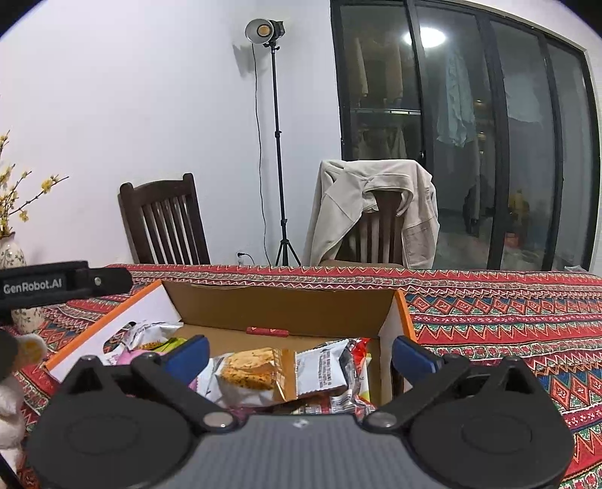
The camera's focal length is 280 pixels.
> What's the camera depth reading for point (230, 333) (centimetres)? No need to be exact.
approximately 36 cm
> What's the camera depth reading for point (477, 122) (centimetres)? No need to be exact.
approximately 165 cm
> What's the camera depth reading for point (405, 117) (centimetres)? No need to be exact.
approximately 163 cm
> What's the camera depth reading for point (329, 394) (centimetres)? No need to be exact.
approximately 18 cm
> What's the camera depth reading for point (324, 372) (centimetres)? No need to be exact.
approximately 18 cm
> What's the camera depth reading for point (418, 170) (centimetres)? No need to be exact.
approximately 102 cm
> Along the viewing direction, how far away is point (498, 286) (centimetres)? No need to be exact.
approximately 43 cm
